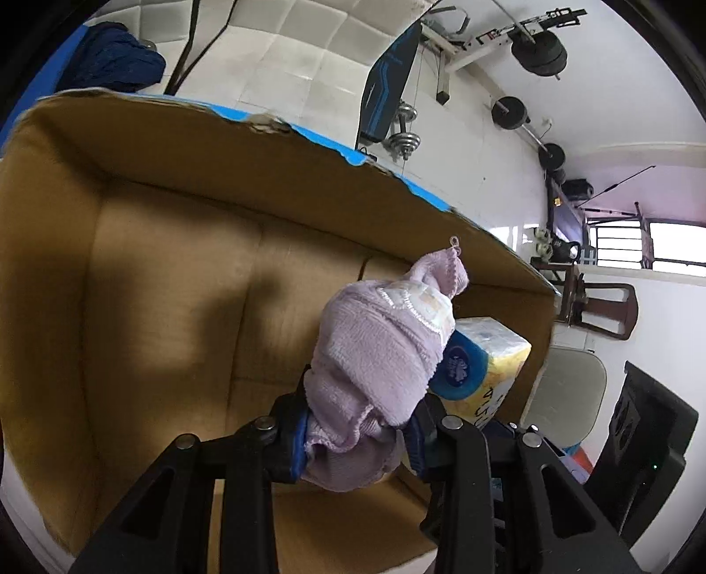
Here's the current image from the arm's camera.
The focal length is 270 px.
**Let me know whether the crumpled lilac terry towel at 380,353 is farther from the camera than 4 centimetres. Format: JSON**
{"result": true}

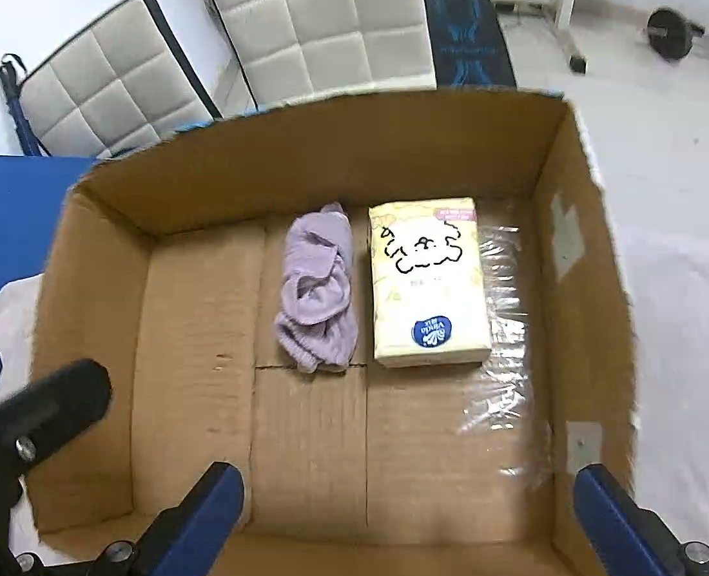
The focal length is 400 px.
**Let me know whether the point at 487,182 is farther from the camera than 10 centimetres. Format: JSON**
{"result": true}

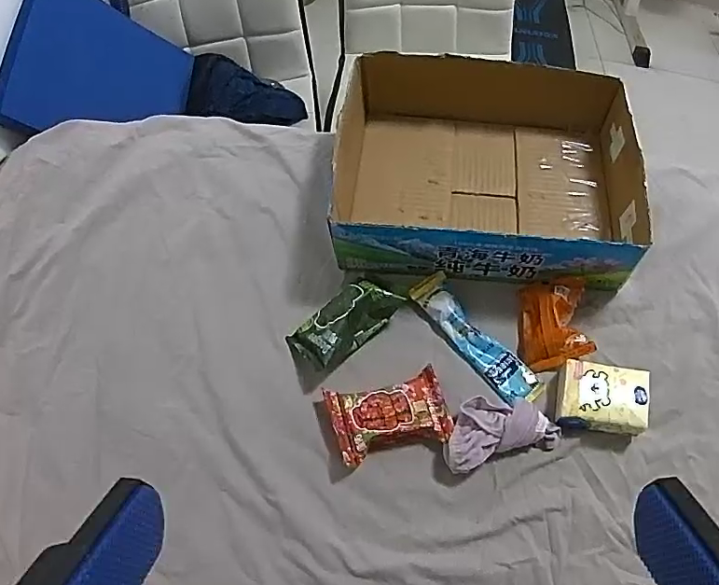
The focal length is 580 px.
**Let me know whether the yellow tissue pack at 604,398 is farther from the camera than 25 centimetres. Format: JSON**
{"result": true}

